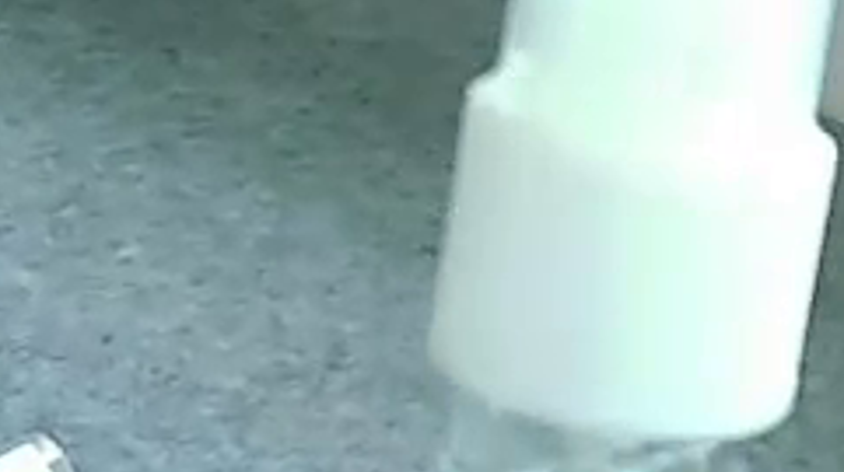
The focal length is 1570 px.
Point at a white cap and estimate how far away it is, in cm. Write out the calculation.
Location: (646, 176)
Edges: (511, 16), (821, 67)
Size in pixels = sqrt((821 - 511)^2 + (67 - 16)^2) = 314 px
Actual size ≈ 1.8 cm
Distance from the camera = focal length * actual size / size in pixels = 1570 * 1.8 / 314 = 9.0 cm
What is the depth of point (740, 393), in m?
0.094
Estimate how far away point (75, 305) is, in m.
0.420
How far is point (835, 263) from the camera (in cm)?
45.8
